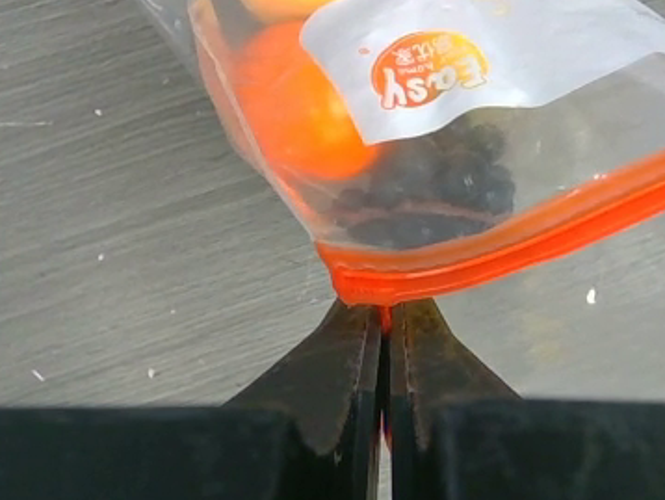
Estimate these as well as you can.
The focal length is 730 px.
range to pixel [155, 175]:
37.4 centimeters
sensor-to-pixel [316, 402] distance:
8.4 centimeters
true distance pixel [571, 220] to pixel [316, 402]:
3.7 centimeters
